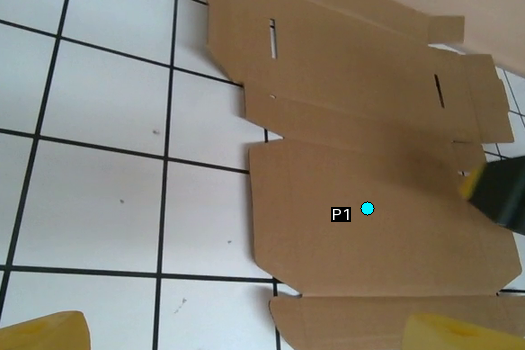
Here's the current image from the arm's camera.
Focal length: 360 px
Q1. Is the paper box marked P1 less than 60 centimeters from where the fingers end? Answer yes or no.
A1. yes

